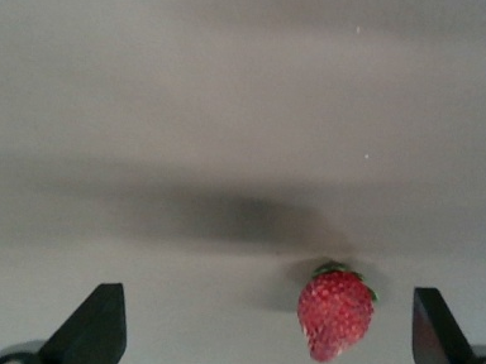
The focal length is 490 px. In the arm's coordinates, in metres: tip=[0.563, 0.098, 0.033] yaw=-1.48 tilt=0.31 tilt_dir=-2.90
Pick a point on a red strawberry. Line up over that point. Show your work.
Red strawberry: pixel (334, 306)
Where the gripper would land: (273, 226)
Gap right in the image ≈ 0.023 m
Gap up in the image ≈ -0.023 m
Image right, in the arm's axes = (cos(yaw), sin(yaw)) = (cos(-1.48), sin(-1.48)) = (0.091, -0.996)
Image up, in the arm's axes = (-sin(yaw), cos(yaw)) = (0.996, 0.091)
Move = gap right × image right + gap up × image up = 0.023 × (0.091, -0.996) + (-0.023) × (0.996, 0.091) = (-0.021, -0.025) m
Target = tip + move = (0.563, 0.098) + (-0.021, -0.025) = (0.542, 0.073) m
Length of the move = √((-0.021)² + (-0.025)²) = 0.033 m
Lined up already (within 0.02 m)? 0.033 ≥ 0.02, so no
